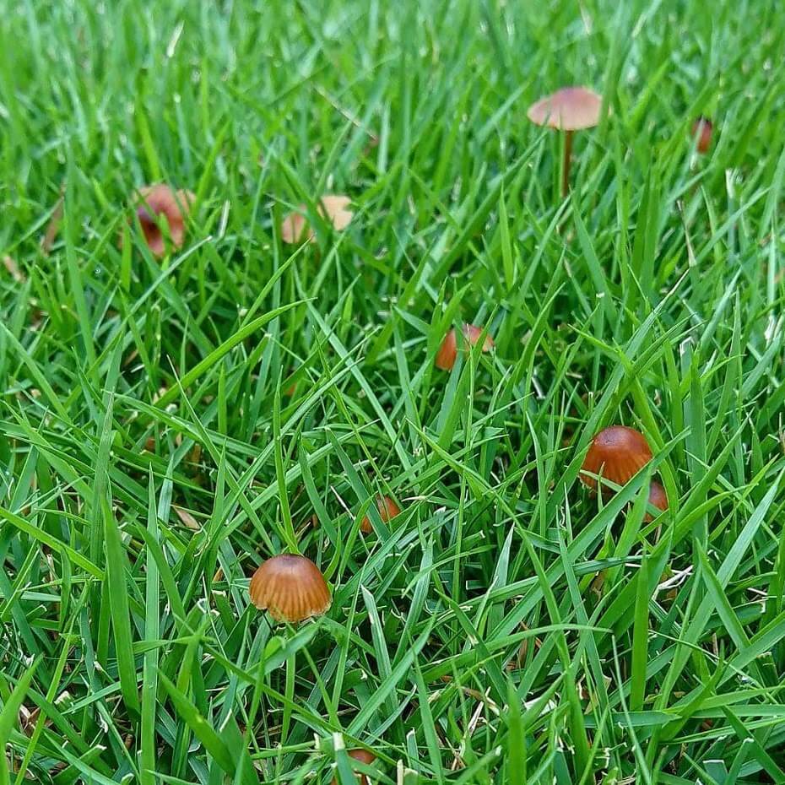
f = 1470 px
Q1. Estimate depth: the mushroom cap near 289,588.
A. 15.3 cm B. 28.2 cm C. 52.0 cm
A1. B

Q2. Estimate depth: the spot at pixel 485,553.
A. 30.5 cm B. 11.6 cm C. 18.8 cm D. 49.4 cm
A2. A

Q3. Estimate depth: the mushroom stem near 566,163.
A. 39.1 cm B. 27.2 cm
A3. A

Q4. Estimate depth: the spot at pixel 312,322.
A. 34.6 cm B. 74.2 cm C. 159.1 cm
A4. A

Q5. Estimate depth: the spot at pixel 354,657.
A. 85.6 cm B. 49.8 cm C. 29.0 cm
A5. C

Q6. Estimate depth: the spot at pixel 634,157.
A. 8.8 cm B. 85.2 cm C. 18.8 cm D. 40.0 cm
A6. D

